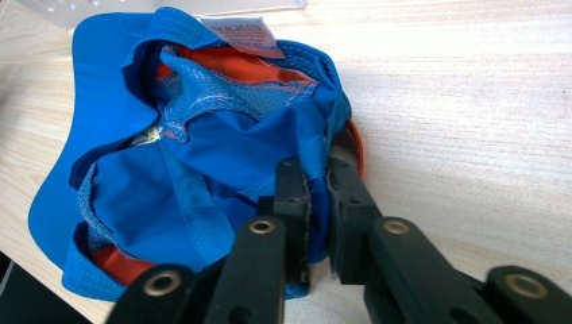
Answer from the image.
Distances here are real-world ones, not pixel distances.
The distance of the spot at (435,15) from the spot at (351,135) is about 2.8 inches.
Taking depth into account, the spot at (316,211) and the spot at (151,220) are 3.4 inches apart.
The spot at (316,211) appears at a camera distance of 3.5 inches.
Checking the spot at (379,186) against the spot at (39,169), the farther from the camera turns out to be the spot at (39,169).
The range from the camera to the spot at (435,15) is 5.6 inches.
From where the picture was taken, the spot at (416,203) is about 4.9 inches away.
The camera is separated from the spot at (351,135) by 5.6 inches.
